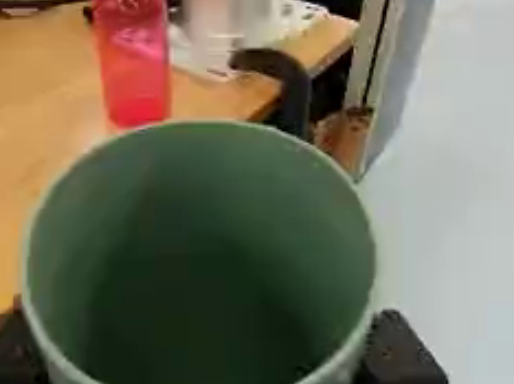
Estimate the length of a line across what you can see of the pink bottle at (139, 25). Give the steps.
True size: about 6.4 cm
Edge pixels: (95, 37), (166, 19)
Size in pixels = sqrt((166 - 95)^2 + (37 - 19)^2) = 73 px
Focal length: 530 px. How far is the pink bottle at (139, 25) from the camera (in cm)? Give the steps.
Distance from the camera = focal length * true size / size in pixels = 530 * 6.4 / 73 = 46.5 cm
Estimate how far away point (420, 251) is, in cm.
130.2
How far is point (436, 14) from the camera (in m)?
2.45
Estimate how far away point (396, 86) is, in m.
1.49
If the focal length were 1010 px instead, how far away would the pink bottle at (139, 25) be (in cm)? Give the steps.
Distance from the camera = focal length * true size / size in pixels = 1010 * 6.4 / 73 = 88.5 cm
